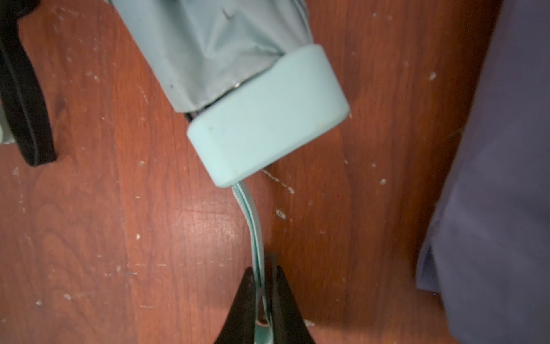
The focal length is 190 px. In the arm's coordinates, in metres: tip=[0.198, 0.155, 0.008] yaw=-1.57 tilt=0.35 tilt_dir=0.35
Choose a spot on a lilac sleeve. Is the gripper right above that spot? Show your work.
Lilac sleeve: pixel (490, 178)
Going straight down, the gripper lands at: (268, 279)
Error right in the image ≈ 0.070 m
Error up in the image ≈ 0.053 m
Image right, in the arm's axes = (cos(yaw), sin(yaw)) = (cos(-1.57), sin(-1.57)) = (0.001, -1.000)
Image up, in the arm's axes = (-sin(yaw), cos(yaw)) = (1.000, 0.001)
Move = error right * image right + error up * image up = 0.070 * (0.001, -1.000) + 0.053 * (1.000, 0.001) = (0.053, -0.070) m
Goal = tip + move = (0.198, 0.155) + (0.053, -0.070) = (0.251, 0.085) m
Length of the move = sqrt(0.053^2 + (-0.070)^2) = 0.088 m
Lined up (within 0.02 m)? 0.088 >= 0.02, so no
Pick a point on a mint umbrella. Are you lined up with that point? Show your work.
Mint umbrella: pixel (261, 125)
Going straight down, the gripper lands at: (268, 279)
Error right in the image ≈ 0.000 m
Error up in the image ≈ 0.067 m
Image right, in the arm's axes = (cos(yaw), sin(yaw)) = (cos(-1.57), sin(-1.57)) = (0.001, -1.000)
Image up, in the arm's axes = (-sin(yaw), cos(yaw)) = (1.000, 0.001)
Move = error right * image right + error up * image up = 0.000 * (0.001, -1.000) + 0.067 * (1.000, 0.001) = (0.067, 0.000) m
Goal = tip + move = (0.198, 0.155) + (0.067, 0.000) = (0.265, 0.155) m
Length of the move = sqrt(0.067^2 + 0.000^2) = 0.067 m
Lined up (within 0.02 m)? 0.067 >= 0.02, so no
